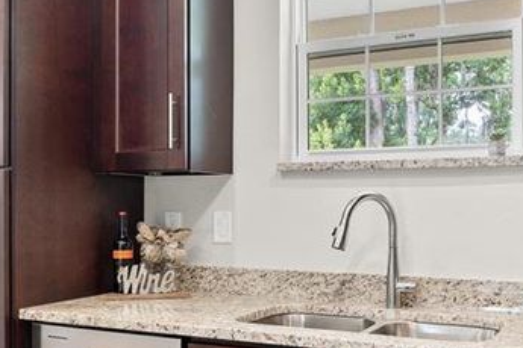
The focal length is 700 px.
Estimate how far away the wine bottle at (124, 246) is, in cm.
274.0
